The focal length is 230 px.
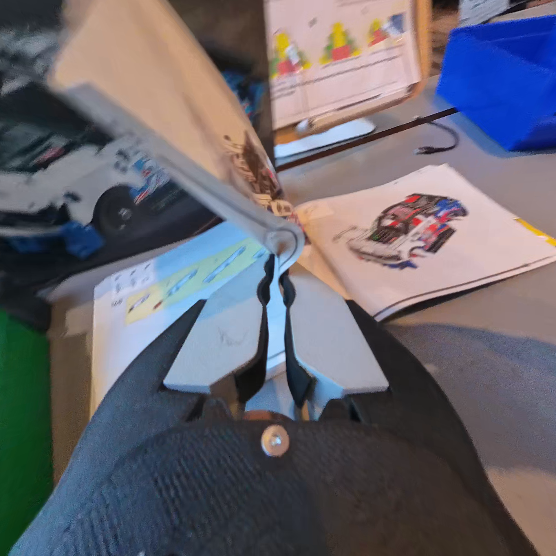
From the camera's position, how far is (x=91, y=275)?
11.89 inches

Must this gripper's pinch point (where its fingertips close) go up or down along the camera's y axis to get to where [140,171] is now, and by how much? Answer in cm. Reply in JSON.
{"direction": "up", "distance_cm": 9.7}

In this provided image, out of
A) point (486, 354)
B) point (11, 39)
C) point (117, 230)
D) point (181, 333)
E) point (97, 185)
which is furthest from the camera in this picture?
point (117, 230)

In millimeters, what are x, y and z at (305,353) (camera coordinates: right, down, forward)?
(9, 24, 73)

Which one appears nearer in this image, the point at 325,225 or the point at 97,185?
the point at 97,185

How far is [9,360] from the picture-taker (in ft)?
0.640

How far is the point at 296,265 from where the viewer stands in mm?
119

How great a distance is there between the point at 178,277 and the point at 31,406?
0.159 m

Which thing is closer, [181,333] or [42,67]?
[181,333]

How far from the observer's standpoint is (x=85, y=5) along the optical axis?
113 mm

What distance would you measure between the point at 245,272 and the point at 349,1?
0.439 m

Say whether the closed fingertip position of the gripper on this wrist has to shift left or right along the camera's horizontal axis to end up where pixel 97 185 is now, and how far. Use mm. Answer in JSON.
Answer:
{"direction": "left", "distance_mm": 185}

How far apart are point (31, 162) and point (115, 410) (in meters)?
0.266

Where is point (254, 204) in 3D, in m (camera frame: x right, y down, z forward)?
(-0.009, -0.028, 0.088)

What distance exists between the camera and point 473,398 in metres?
0.196

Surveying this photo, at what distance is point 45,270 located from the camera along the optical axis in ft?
0.926

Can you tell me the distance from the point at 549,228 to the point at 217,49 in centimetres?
41.9

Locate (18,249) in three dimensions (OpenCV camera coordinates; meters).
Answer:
(-0.282, -0.031, 0.254)

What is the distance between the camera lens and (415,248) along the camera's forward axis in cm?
27.8

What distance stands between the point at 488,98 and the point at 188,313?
599mm

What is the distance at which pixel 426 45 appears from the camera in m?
0.381

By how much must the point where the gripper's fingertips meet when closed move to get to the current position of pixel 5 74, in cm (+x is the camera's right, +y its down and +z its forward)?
(-19.1, -12.8, 1.1)

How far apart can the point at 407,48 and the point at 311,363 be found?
0.527 meters

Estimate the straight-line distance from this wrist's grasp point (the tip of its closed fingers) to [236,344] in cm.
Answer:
8.5

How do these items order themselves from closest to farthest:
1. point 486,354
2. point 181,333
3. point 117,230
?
1. point 181,333
2. point 486,354
3. point 117,230

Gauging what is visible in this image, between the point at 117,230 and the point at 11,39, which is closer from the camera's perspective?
the point at 11,39

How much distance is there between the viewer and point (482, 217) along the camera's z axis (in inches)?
12.07
